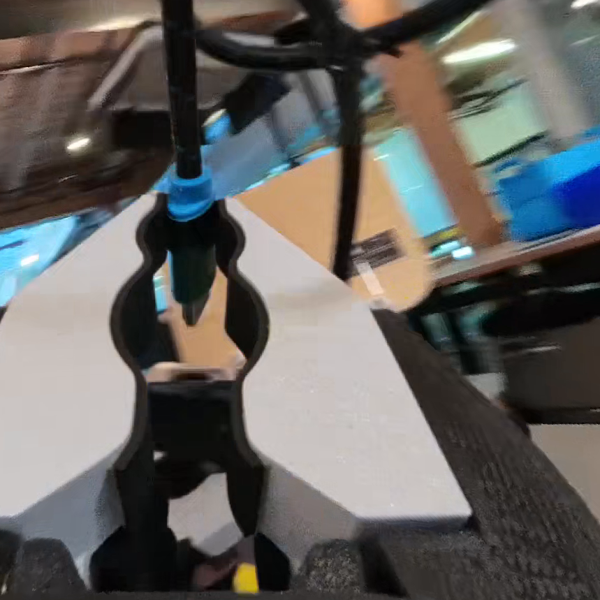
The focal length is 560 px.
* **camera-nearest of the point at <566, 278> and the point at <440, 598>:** the point at <440, 598>
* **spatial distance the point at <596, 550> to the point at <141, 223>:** 0.089 m
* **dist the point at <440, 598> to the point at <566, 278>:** 2.148 m
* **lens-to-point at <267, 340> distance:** 0.091 m
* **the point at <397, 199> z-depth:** 0.749 m
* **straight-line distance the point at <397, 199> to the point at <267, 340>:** 0.684 m
